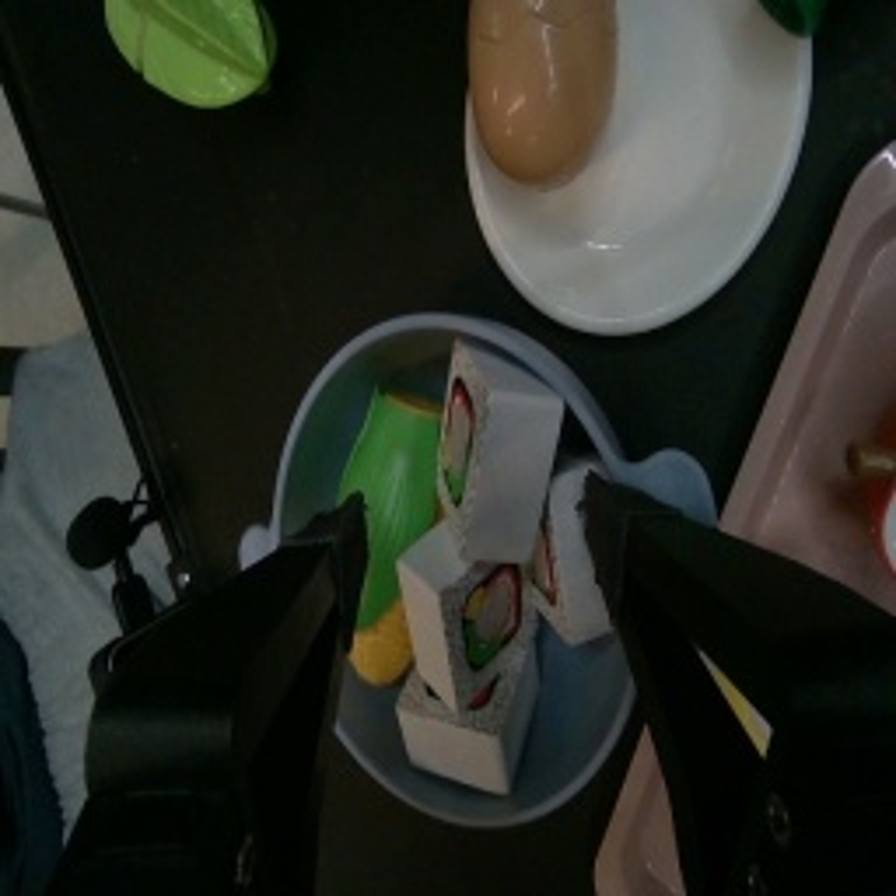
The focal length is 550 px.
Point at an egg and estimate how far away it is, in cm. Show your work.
Position in the image: (544, 71)
Edges: (470, 94), (614, 94)
Apparent span = 614 - 470 = 144 px
True span: about 3.9 cm
Depth = focal length * true span / apparent span = 550 * 3.9 / 144 = 14.9 cm
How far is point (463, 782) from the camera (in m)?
0.171
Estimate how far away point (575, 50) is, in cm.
14.1
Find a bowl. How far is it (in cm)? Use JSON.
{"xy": [561, 764], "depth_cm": 16.0}
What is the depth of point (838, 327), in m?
0.156
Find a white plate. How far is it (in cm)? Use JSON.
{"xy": [698, 152], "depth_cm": 16.1}
